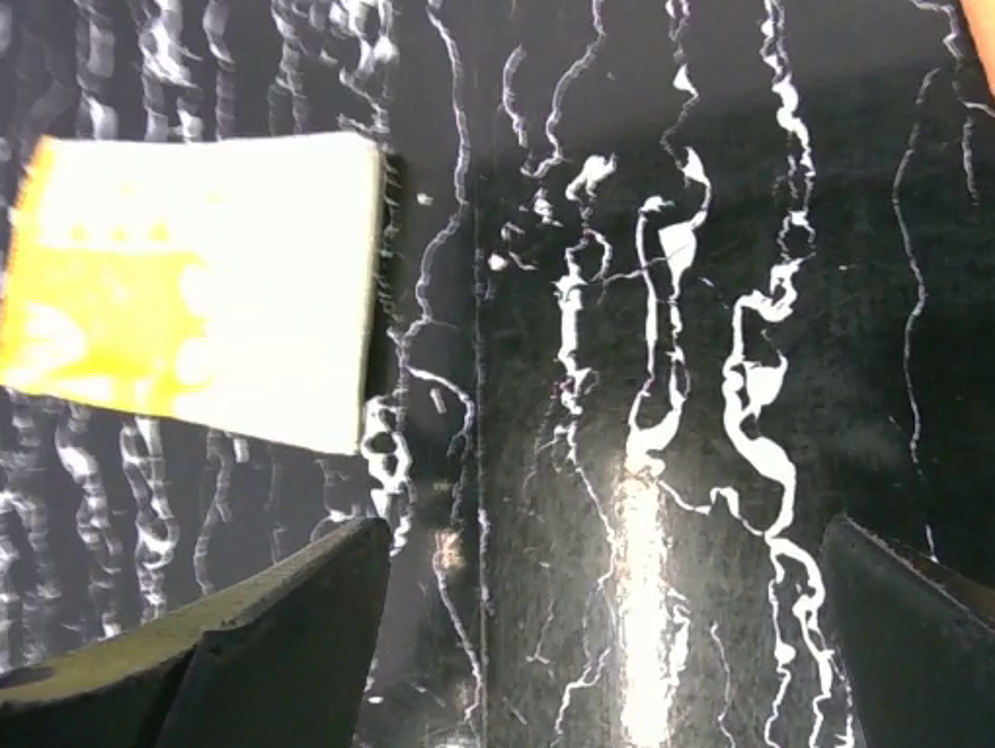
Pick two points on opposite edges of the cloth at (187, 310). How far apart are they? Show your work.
Real span: about 13.7 cm
Edges: (167, 416), (221, 142)
Apparent span = sqrt((221 - 167)^2 + (416 - 142)^2) = 279 px
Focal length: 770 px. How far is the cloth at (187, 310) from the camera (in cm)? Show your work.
Depth = focal length * real span / apparent span = 770 * 13.7 / 279 = 37.8 cm
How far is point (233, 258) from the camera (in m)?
0.36
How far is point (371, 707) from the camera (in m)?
0.35
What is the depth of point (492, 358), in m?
0.32
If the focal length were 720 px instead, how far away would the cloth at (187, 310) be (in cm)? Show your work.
Depth = focal length * real span / apparent span = 720 * 13.7 / 279 = 35.4 cm
